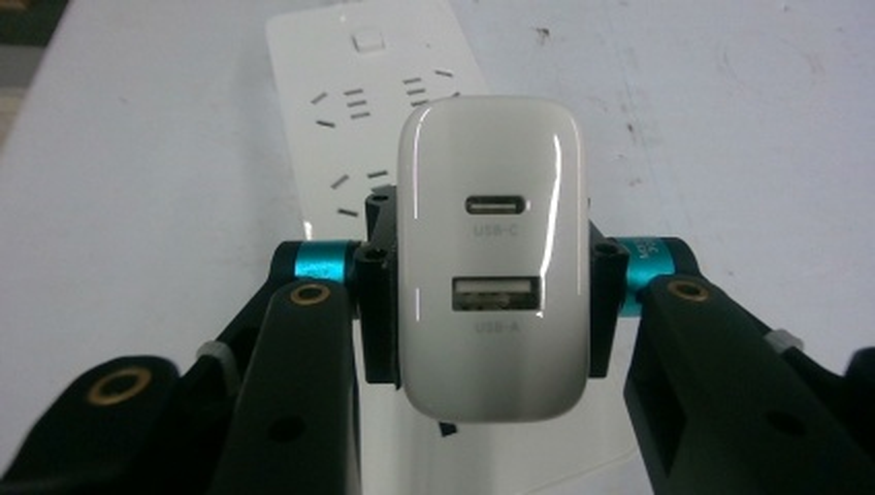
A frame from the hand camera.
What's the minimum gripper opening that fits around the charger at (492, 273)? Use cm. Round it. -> 3 centimeters
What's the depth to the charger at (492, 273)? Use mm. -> 77 millimeters
